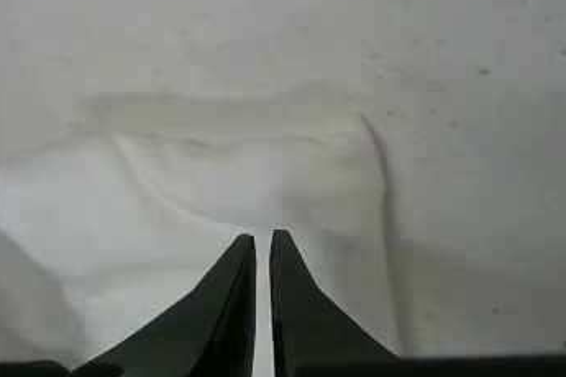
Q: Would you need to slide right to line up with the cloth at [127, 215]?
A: no
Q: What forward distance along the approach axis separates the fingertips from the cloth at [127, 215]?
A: 4.2 cm
